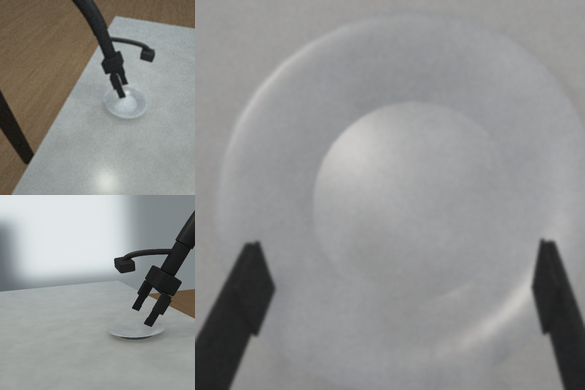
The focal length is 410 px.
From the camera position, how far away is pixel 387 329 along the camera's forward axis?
0.589 feet

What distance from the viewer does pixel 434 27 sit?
157 mm

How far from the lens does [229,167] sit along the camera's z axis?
15.5cm

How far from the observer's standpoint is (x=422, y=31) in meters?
0.157

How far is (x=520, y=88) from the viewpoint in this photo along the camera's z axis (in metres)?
0.167

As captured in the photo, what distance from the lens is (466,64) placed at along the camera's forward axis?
0.164 meters
